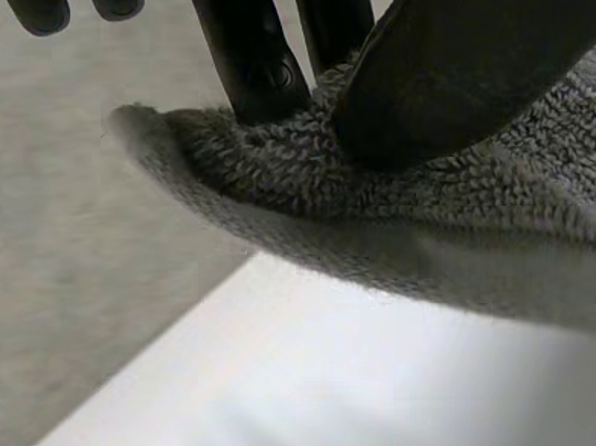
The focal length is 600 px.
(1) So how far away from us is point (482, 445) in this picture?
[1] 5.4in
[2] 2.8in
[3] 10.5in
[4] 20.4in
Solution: [3]
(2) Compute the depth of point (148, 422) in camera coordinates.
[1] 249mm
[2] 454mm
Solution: [2]
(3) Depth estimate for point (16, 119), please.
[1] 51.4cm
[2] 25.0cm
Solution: [1]
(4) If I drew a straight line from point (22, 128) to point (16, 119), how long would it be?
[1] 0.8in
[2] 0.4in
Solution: [2]
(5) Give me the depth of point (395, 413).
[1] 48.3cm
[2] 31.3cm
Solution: [2]
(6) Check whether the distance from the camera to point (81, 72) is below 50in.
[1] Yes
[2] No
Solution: [1]
